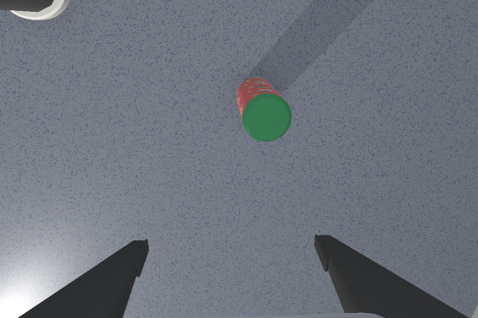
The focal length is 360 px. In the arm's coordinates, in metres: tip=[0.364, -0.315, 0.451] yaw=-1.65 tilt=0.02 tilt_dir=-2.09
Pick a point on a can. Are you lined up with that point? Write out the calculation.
Can: at (263, 110)
Going straight down, the gripper lands at: (220, 82)
Error right in the picture ≈ 0.042 m
Error up in the picture ≈ -0.010 m
Picture right, in the arm's axes = (cos(yaw), sin(yaw)) = (cos(-1.65), sin(-1.65)) = (-0.079, -0.997)
Picture up, in the arm's axes = (-sin(yaw), cos(yaw)) = (0.997, -0.079)
Move = error right × picture right + error up × picture up = 0.042 × (-0.079, -0.997) + (-0.010) × (0.997, -0.079) = (-0.013, -0.041) m
Target = tip + move = (0.364, -0.315) + (-0.013, -0.041) = (0.351, -0.356) m
Length of the move = √((-0.013)² + (-0.041)²) = 0.043 m
Lined up (within 0.02 m)? 0.043 ≥ 0.02, so no
